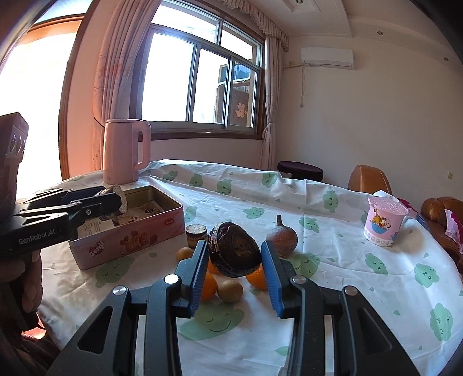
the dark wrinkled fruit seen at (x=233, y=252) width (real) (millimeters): 39
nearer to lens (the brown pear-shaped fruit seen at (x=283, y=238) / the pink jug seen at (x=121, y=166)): brown pear-shaped fruit
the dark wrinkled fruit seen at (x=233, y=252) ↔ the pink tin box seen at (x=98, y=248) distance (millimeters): 201
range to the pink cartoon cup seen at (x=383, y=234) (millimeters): 265
